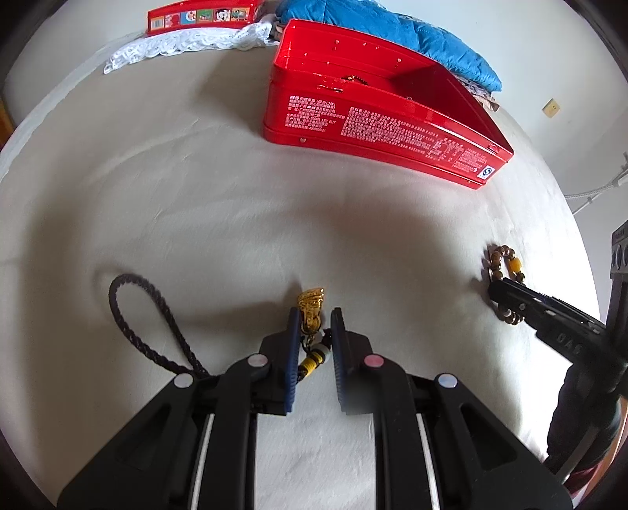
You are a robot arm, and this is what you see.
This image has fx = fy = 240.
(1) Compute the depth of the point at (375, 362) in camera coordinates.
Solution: 3.0 inches
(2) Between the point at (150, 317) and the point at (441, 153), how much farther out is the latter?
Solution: 3.0 inches
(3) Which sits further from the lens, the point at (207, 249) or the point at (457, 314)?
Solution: the point at (457, 314)
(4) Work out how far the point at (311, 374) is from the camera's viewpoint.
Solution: 4.7 inches
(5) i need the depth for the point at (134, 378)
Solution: 3.6 inches
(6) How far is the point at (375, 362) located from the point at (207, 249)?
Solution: 4.3 inches
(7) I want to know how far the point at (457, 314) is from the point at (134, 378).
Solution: 8.5 inches
